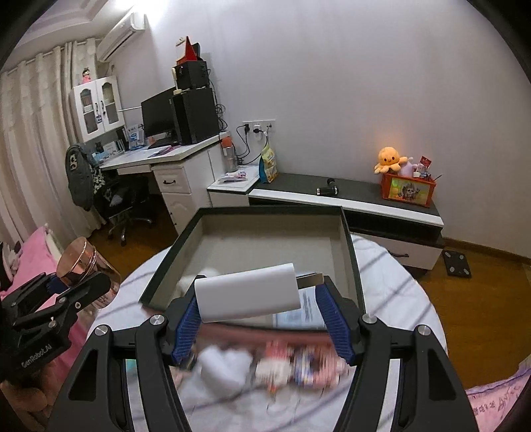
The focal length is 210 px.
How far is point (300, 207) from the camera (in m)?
0.366
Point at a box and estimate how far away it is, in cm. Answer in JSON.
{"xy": [414, 191], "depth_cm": 90.5}
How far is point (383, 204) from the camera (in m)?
0.974
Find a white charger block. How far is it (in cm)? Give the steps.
Pixel: (262, 291)
Edge pixels: (243, 271), (251, 317)
Size in the image = sqrt((251 - 243)^2 + (317 - 271)^2) = 47 px
True size ≈ 2.2 cm
Distance = focal length * true size / size in the image = 210 * 2.2 / 47 = 9.8 cm
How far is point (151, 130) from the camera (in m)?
1.475
